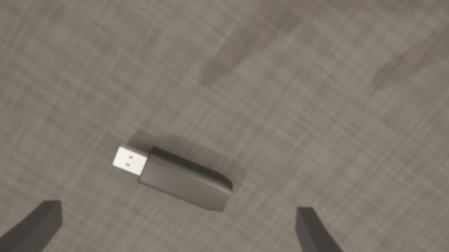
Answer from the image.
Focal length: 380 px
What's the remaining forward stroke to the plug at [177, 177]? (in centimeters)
About 4.7 cm, forward only.
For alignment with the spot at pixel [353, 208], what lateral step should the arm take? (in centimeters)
Roughly 7.2 cm to the right for the spot at pixel [353, 208].
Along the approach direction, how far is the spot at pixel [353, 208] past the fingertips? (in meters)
Around 0.061 m to go.
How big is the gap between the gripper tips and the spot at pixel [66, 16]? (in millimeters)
The gap is 95 mm.
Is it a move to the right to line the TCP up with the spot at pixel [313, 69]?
Yes.
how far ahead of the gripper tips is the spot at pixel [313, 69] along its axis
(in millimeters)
61 mm in the pointing direction.
